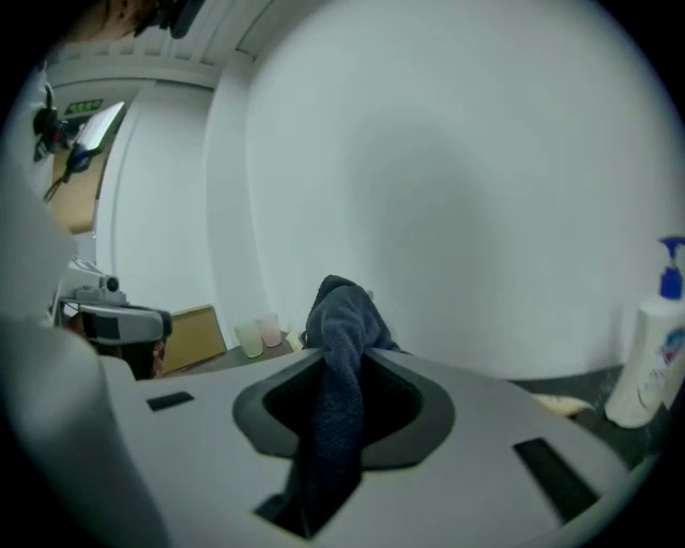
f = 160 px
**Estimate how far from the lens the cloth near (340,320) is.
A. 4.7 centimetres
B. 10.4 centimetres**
B

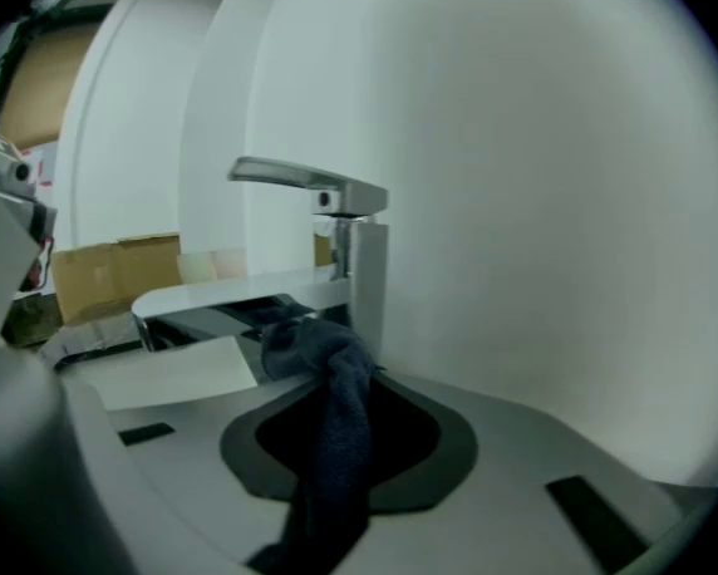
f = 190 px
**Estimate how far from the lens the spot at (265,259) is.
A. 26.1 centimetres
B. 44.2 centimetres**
B

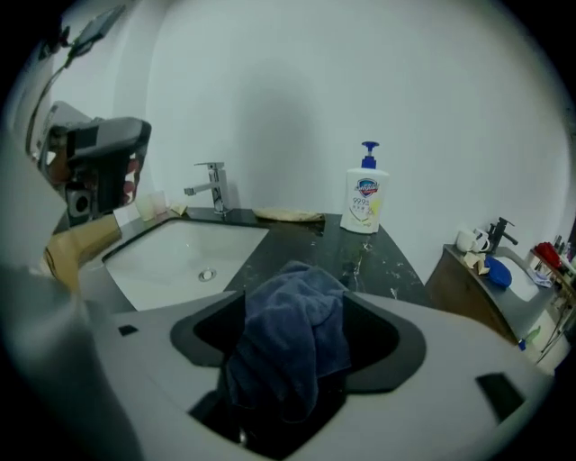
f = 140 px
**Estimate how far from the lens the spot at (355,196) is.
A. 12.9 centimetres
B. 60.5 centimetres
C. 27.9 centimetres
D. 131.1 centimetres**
C

